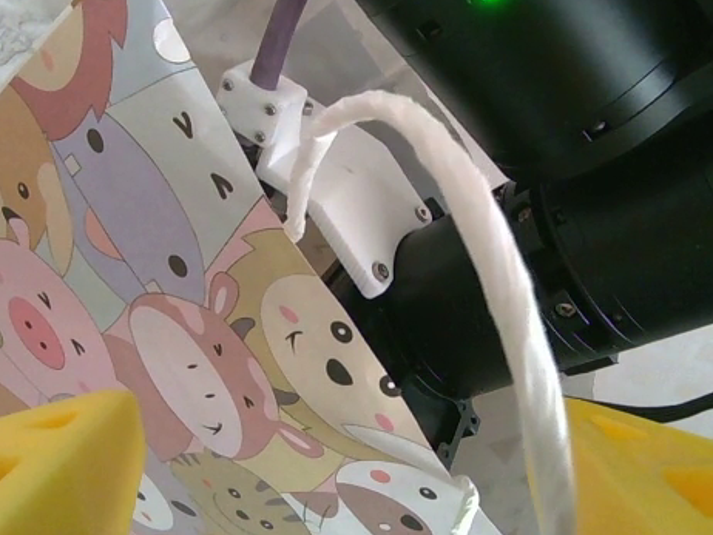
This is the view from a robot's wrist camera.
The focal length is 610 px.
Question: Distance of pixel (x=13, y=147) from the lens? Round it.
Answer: ~16 centimetres.

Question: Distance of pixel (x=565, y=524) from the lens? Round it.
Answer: ~8 centimetres.

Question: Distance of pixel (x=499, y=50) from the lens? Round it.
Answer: ~11 centimetres.

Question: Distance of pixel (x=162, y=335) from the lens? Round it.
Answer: ~17 centimetres.

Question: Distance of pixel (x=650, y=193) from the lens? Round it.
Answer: ~14 centimetres.

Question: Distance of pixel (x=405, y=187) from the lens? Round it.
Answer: ~21 centimetres.

